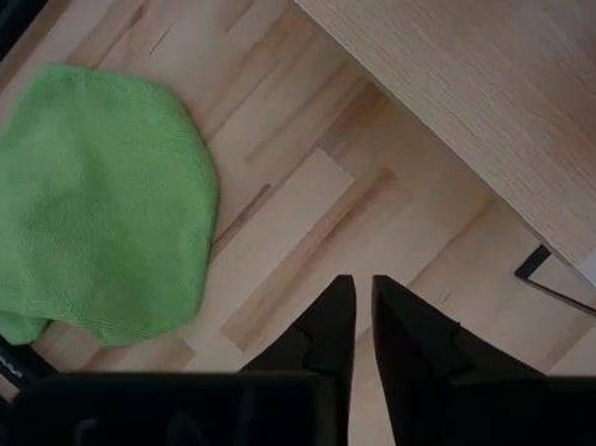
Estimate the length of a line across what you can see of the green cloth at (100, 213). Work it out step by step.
Actual span ≈ 23.2 cm
Edges: (42, 331), (163, 88)
Apparent span = √((163 - 42)² + (331 - 88)²) = 271 px
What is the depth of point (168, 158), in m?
0.330
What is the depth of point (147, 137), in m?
0.330
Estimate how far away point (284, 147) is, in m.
0.336
